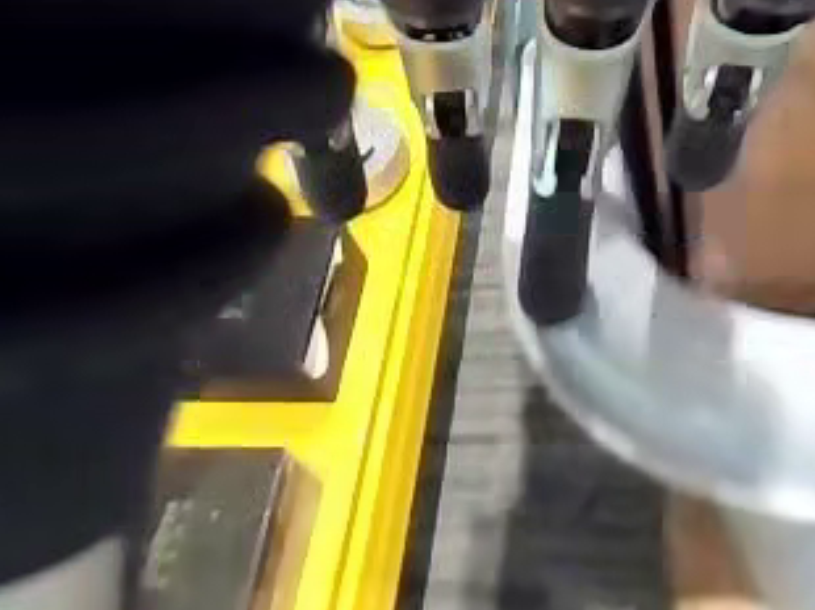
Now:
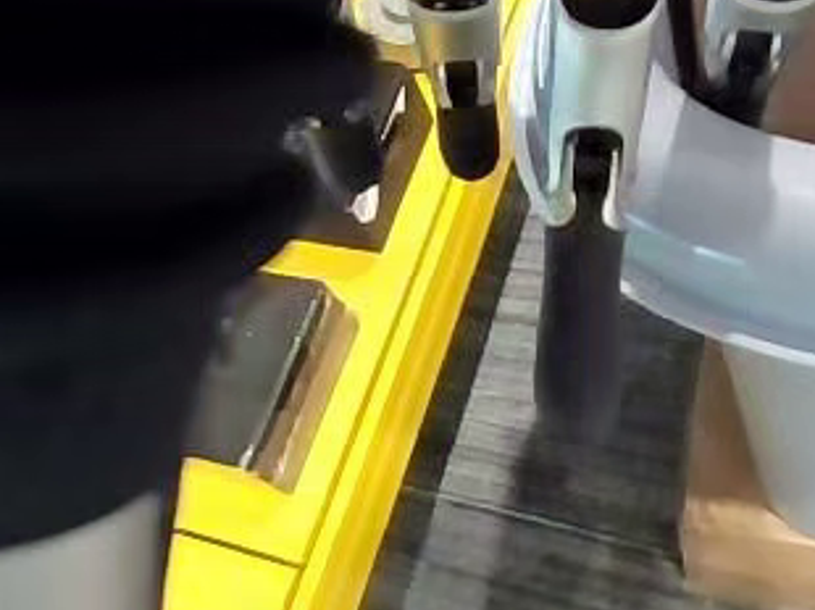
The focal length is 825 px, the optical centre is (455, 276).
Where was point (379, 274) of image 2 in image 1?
[338, 422]
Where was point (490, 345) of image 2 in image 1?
[449, 470]
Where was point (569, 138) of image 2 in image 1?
moved
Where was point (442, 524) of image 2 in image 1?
out of view
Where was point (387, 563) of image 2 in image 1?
out of view
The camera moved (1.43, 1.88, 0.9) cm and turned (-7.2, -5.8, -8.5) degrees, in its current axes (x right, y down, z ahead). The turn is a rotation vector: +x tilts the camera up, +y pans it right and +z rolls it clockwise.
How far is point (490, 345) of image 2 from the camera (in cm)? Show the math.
Same point in image 1: (449, 470)
Lens distortion: small
Corrected for the turn = (449, 470) rotated by (7.2, 5.8, 8.5) degrees = (511, 367)
Parallax in y = 367 - 345 = 22 px
Pixels from centre = 367 - 276 = 91 px
Depth = (focal length * move down - pixels from centre * move ahead) / parallax = (825 * 1.88 - 91 * 0.9) / 22 = (1551 - 81.9) / 22 = 1469.1 / 22 = 66.8 cm
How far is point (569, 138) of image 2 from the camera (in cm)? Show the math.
Same point in image 1: it moved, so can't triangulate
Depth by eye ≈ 13.1 cm
